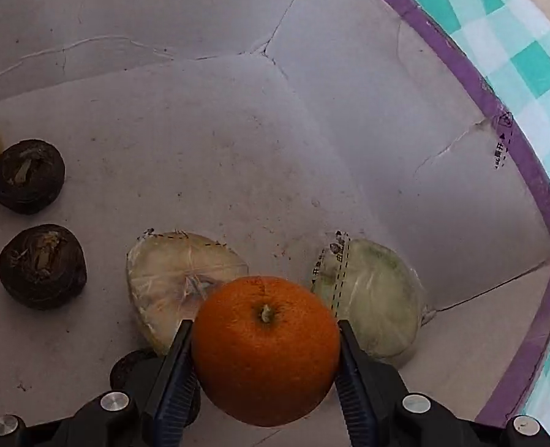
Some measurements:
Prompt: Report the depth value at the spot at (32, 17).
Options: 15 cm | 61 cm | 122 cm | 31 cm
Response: 15 cm

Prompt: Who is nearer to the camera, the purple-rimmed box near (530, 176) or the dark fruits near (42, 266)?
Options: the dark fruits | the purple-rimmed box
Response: the dark fruits

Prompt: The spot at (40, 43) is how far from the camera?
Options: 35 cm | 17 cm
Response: 17 cm

